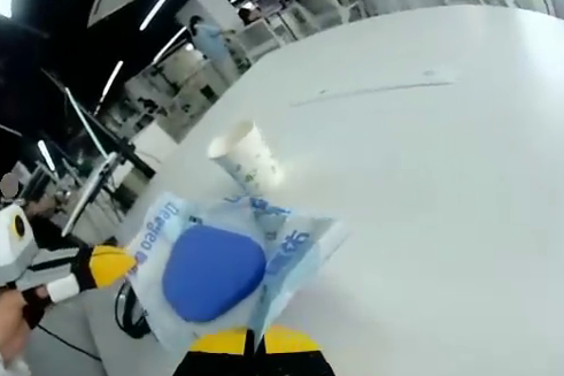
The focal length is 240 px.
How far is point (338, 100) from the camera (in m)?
0.344
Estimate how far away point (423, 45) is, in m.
0.295
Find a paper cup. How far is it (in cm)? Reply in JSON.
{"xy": [241, 152], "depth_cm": 25.9}
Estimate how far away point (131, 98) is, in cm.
421.0
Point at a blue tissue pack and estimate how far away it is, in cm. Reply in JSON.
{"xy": [216, 265], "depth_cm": 16.3}
